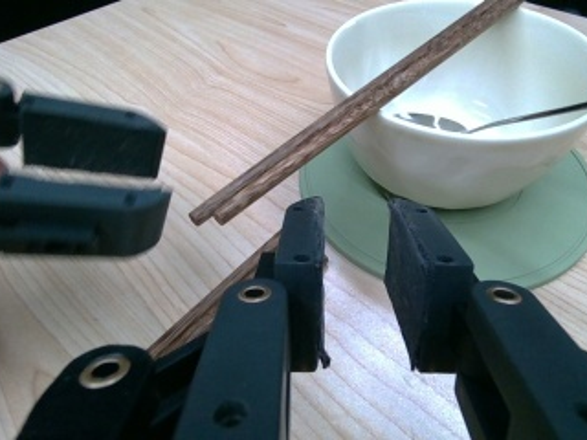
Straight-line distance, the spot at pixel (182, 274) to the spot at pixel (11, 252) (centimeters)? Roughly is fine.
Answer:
It's about 9 centimeters.
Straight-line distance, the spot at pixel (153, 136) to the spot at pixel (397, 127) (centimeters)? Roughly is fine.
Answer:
It's about 8 centimeters.
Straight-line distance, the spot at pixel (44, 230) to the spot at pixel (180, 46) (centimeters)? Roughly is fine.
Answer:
It's about 28 centimeters.
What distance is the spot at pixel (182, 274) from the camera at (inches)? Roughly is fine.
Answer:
I'd say 8 inches.
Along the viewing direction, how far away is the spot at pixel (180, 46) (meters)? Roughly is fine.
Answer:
The spot at pixel (180, 46) sits about 0.34 meters away.
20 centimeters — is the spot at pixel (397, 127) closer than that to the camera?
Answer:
yes
